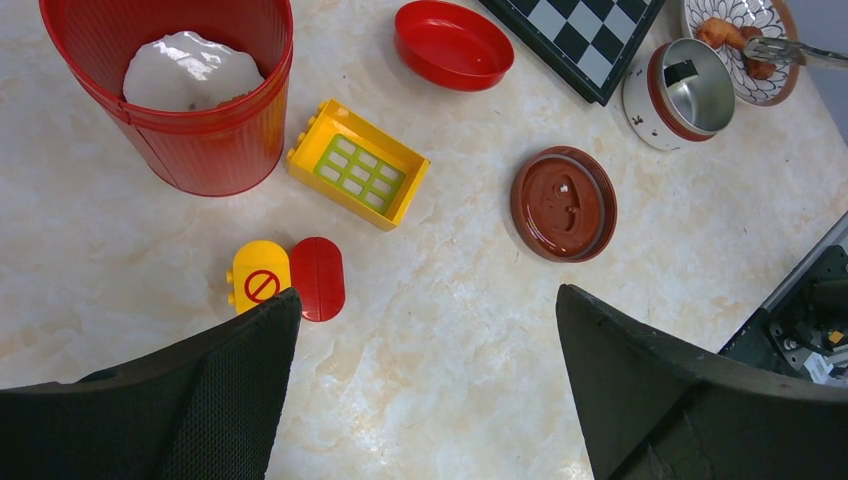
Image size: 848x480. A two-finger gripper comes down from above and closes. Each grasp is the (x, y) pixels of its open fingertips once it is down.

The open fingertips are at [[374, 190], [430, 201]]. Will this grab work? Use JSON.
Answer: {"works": true}

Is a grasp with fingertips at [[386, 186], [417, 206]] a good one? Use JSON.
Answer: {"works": true}

